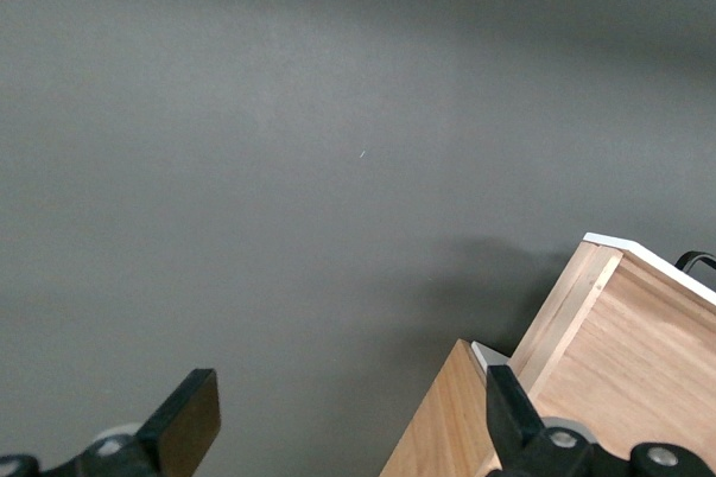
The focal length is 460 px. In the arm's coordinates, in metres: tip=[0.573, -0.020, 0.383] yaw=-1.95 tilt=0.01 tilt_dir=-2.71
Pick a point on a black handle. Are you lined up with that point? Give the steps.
Black handle: at (690, 259)
Going straight down, the gripper lands at: (372, 243)
Offset right in the image ≈ 0.292 m
Offset up in the image ≈ -0.001 m
Image right, in the arm's axes = (cos(yaw), sin(yaw)) = (cos(-1.95), sin(-1.95)) = (-0.370, -0.929)
Image up, in the arm's axes = (-sin(yaw), cos(yaw)) = (0.929, -0.370)
Move = offset right × image right + offset up × image up = 0.292 × (-0.370, -0.929) + (-0.001) × (0.929, -0.370) = (-0.109, -0.271) m
New position = tip + move = (0.573, -0.020) + (-0.109, -0.271) = (0.464, -0.291) m
Length of the move = √((-0.109)² + (-0.271)²) = 0.292 m
Lined up (within 0.02 m)? 0.292 ≥ 0.02, so no
